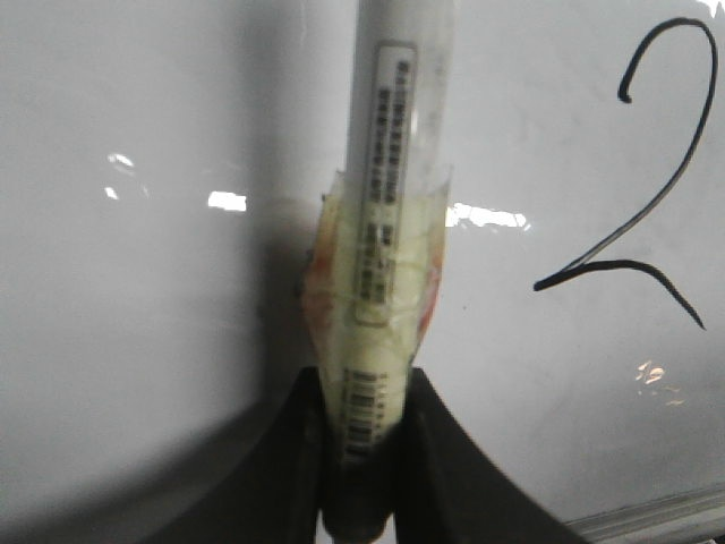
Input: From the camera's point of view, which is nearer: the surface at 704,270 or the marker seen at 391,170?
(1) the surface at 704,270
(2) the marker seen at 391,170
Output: 2
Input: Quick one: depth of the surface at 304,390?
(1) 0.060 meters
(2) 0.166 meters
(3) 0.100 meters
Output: 3
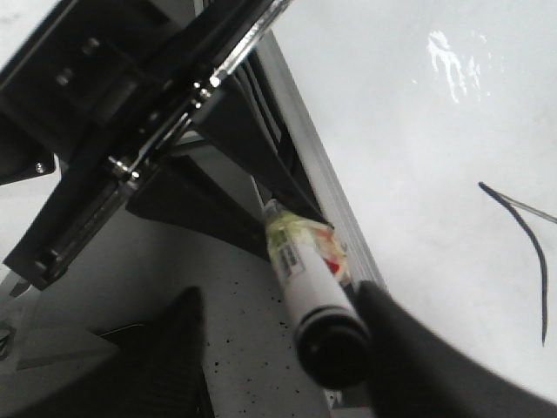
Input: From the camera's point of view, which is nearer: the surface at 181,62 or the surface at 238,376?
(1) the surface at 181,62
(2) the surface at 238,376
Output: 1
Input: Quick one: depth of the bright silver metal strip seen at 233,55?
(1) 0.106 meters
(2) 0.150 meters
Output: 2
